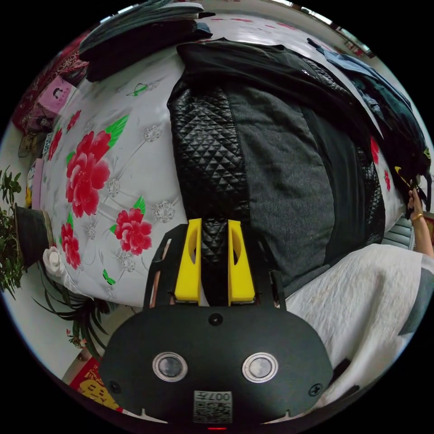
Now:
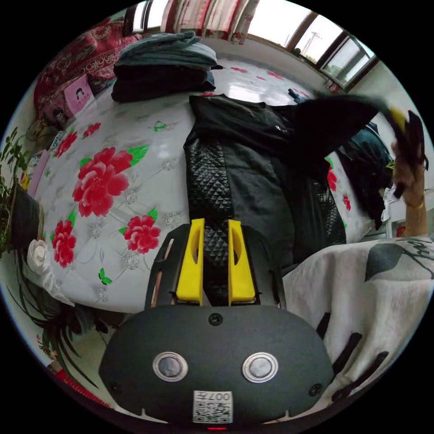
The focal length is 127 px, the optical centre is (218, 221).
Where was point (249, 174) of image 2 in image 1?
[273, 132]
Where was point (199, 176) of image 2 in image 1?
[191, 144]
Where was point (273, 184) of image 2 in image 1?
[309, 149]
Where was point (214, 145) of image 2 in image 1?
[214, 94]
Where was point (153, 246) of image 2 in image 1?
[146, 246]
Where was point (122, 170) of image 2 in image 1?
[101, 156]
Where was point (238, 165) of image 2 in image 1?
[253, 118]
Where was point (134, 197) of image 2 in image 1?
[118, 187]
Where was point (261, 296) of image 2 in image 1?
on the gripper
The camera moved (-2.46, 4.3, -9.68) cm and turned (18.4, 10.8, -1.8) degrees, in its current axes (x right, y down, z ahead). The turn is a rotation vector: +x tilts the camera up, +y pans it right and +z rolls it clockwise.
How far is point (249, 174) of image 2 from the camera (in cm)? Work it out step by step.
Same point in image 1: (273, 132)
Lens distortion: too large to triangulate
Depth ≈ 32.1 cm
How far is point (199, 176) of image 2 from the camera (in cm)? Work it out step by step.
Same point in image 1: (191, 144)
Lens distortion: too large to triangulate
Depth ≈ 27.5 cm
